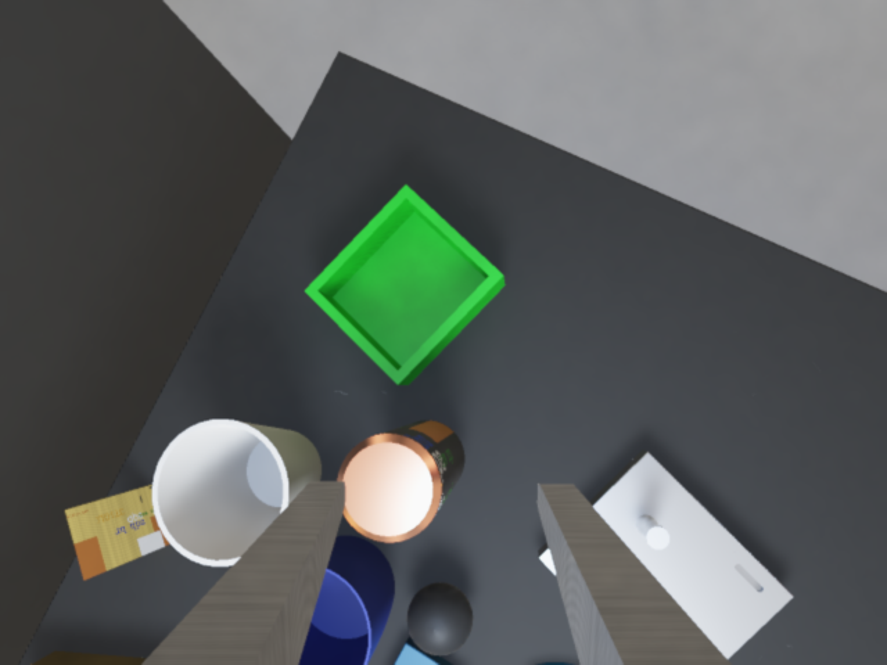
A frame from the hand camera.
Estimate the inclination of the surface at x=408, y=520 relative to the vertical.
89°.

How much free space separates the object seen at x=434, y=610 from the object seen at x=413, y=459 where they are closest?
54 millimetres.

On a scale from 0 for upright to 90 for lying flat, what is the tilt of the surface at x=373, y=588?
1°.

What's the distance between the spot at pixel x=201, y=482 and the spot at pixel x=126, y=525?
80 millimetres.

